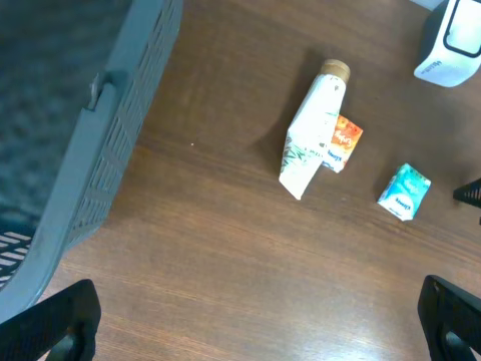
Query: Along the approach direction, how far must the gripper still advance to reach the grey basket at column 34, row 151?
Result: about 31.7 cm
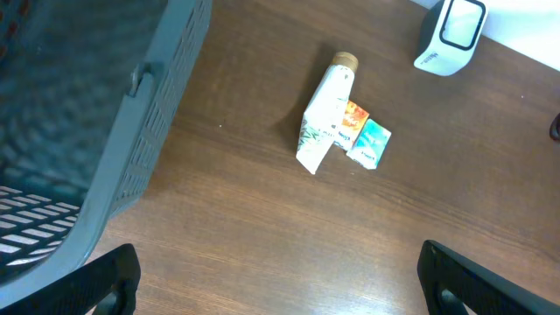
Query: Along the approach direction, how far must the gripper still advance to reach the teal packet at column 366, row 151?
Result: about 37.3 cm
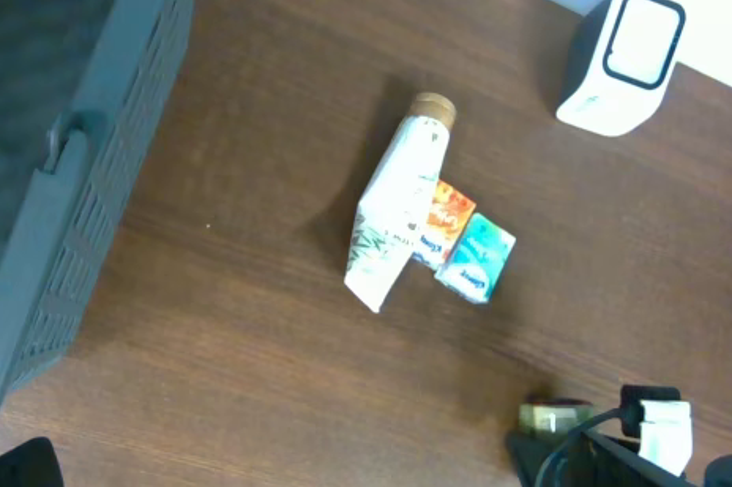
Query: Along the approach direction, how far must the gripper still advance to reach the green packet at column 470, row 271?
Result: about 37.3 cm
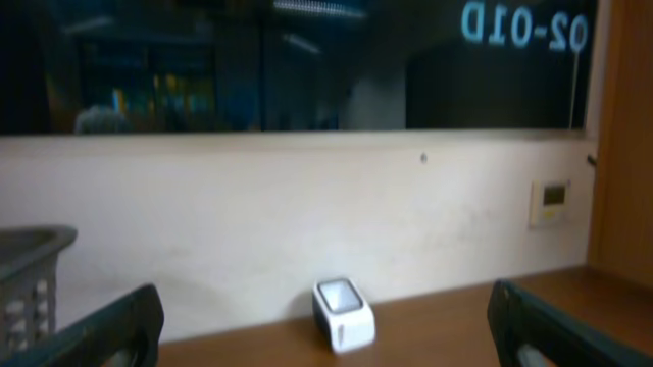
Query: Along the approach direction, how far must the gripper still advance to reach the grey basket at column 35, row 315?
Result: about 15.1 cm
